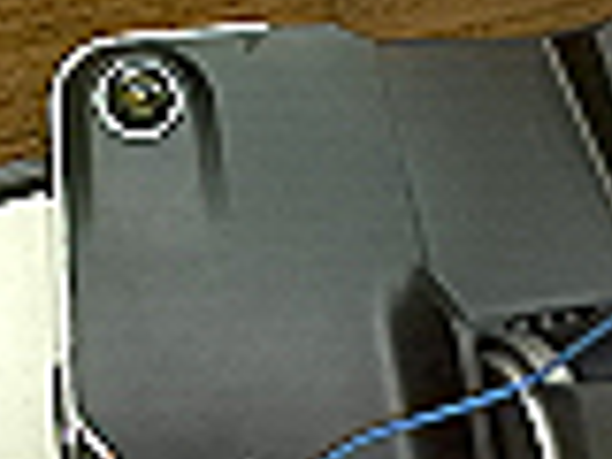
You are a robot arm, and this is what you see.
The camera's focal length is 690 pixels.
is the spot at <501, 80> nearer to camera compared to the spot at <179, 110>
A. Yes B. No
B.
What depth would a depth sensor at the camera report for the spot at <546, 271>?
A. 96.7 centimeters B. 50.4 centimeters
B.
how far is the spot at <271, 348> from the spot at <501, 80> in real life
A. 29.6 centimeters B. 15.6 centimeters
A.
Measure the spot at <546, 271> to the spot at <179, 110>, straight line.
A. 13.8 centimeters B. 28.6 centimeters
B.
